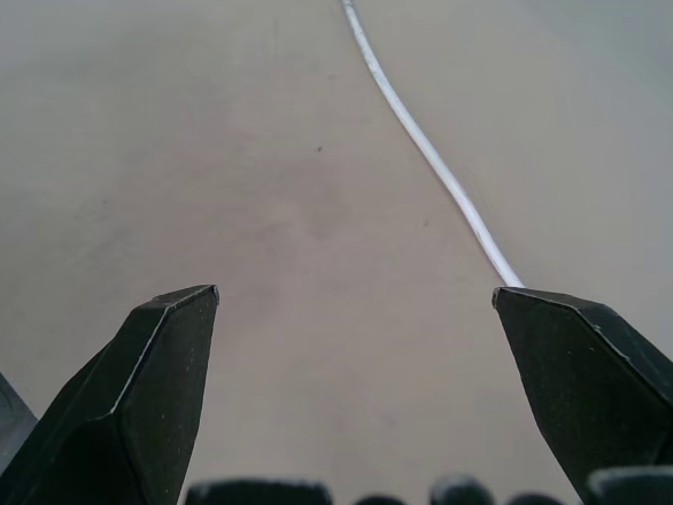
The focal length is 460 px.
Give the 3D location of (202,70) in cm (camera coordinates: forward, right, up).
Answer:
(25.3, -7.5, 10.3)

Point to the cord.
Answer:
(419,141)

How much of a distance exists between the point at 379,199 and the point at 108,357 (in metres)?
0.20

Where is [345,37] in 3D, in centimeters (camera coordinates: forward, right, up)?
(28.8, 0.5, 13.7)

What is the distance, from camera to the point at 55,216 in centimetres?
19.7

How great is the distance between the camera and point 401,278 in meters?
0.23

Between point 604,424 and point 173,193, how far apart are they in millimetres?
198

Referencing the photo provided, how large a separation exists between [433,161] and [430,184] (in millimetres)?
16

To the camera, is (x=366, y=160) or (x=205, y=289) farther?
(x=366, y=160)

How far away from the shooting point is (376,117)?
0.27 metres

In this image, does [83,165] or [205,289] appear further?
[83,165]

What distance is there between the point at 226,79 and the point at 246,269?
117mm

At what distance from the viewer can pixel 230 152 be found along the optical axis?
23.7cm

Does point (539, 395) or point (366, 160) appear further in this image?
point (366, 160)

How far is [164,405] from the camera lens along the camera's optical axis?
2.73 inches

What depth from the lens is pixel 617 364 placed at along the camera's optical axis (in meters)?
0.07

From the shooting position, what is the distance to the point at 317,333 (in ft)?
0.66

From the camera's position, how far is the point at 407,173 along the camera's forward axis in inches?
10.15
